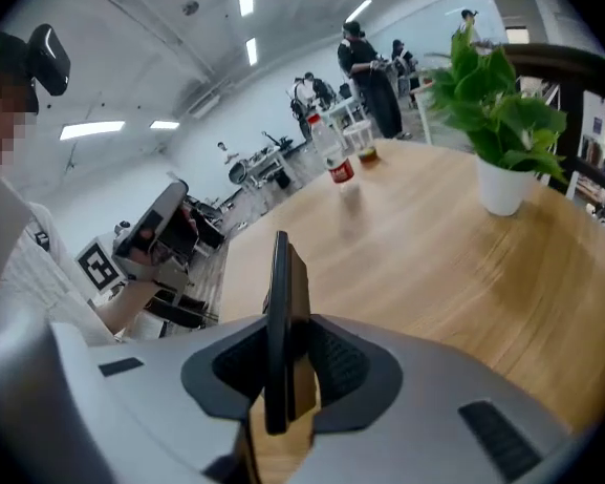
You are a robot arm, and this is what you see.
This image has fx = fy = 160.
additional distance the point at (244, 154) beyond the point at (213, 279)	1.80 meters.
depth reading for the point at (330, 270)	0.30 meters.
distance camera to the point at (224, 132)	3.61 meters.
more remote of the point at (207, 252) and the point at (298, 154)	The point at (298, 154).
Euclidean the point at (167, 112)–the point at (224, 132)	1.65 meters.
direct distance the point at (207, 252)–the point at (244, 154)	2.93 meters.
